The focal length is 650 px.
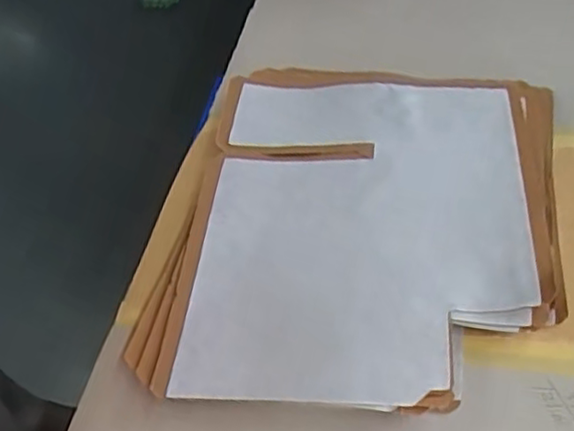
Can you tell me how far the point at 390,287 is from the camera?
32.9 centimetres

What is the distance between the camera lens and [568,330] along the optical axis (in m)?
0.312

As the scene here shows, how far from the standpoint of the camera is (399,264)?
34.0 cm

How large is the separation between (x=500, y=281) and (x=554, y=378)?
55 millimetres

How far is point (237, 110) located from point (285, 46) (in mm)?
239

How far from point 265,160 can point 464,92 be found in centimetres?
14.4

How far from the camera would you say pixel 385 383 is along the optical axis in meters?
0.287

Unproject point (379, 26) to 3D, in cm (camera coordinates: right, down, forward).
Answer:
(8.8, -16.9, 62.3)

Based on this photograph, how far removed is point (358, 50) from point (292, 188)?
0.942 ft

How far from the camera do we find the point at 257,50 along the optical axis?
68.1 cm

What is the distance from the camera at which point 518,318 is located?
0.305m

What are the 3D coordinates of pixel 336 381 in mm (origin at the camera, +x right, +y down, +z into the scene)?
(24, 77, 291)

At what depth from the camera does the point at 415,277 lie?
331mm

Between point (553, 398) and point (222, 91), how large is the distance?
29.5cm

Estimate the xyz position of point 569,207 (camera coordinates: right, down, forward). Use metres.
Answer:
(0.170, -0.004, 0.379)

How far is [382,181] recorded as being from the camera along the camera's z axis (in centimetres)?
38.6

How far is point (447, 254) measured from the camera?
33.8 centimetres
